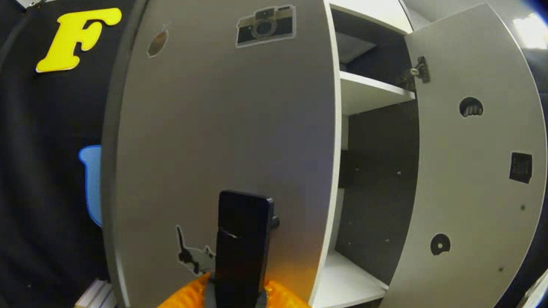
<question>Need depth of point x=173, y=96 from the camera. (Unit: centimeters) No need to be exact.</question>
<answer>15 centimeters</answer>
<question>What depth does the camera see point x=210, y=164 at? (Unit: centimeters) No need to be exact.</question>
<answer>14 centimeters</answer>
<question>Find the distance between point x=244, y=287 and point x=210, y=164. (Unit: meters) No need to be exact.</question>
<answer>0.09 meters</answer>
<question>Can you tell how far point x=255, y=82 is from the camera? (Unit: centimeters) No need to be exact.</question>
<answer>15 centimeters</answer>
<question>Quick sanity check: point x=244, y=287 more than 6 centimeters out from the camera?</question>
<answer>yes</answer>
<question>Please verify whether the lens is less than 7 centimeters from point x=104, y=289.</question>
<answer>no</answer>
